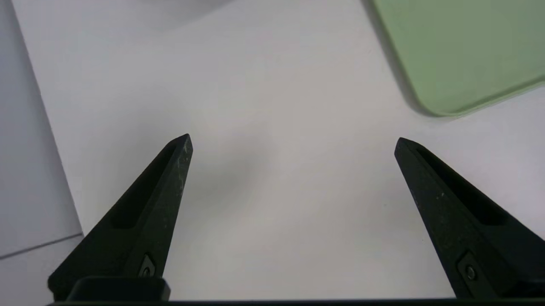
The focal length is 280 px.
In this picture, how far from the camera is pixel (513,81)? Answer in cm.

Roughly 27.0 cm.

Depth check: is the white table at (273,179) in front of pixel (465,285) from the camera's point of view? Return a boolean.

false

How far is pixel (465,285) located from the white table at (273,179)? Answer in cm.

23.4 cm or so.

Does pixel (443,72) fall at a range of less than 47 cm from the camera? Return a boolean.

true

